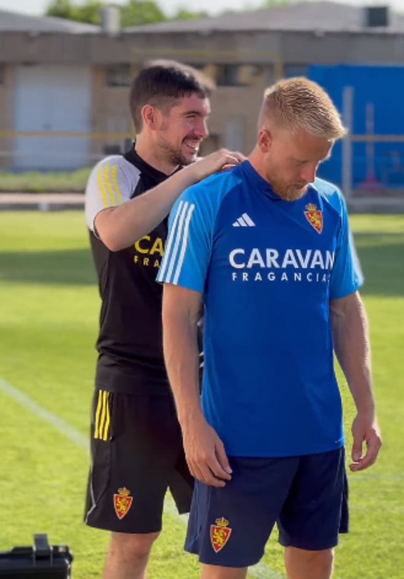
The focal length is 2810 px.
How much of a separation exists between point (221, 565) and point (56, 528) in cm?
520

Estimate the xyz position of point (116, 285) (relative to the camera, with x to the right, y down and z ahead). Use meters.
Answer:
(-0.29, -0.01, 9.63)

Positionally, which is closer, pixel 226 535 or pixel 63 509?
pixel 226 535

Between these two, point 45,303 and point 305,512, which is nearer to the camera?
point 305,512

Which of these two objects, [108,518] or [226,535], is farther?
[108,518]

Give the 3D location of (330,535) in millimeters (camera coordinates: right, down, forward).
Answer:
(382, 728, 8344)

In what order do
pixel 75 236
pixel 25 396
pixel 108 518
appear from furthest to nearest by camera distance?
pixel 75 236 > pixel 25 396 > pixel 108 518

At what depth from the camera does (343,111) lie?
72.6 meters

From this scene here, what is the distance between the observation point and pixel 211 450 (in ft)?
25.8

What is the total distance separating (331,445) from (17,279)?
26906mm

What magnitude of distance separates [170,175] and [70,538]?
3.46 m

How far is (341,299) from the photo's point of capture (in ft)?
28.4

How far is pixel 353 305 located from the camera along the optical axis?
8711mm

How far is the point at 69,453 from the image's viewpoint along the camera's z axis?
644 inches

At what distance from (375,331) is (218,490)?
18.0 meters

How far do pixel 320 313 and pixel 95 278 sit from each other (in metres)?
26.9

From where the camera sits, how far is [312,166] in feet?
26.2

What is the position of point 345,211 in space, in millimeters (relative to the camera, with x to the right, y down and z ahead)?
(446, -240, 8703)

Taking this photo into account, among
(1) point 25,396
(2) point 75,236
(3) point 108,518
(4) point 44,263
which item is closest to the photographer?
(3) point 108,518

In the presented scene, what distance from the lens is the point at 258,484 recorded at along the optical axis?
8062 millimetres

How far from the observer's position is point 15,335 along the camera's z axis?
25.7 metres

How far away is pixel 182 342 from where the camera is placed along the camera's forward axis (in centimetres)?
801

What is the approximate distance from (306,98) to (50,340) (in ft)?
56.6
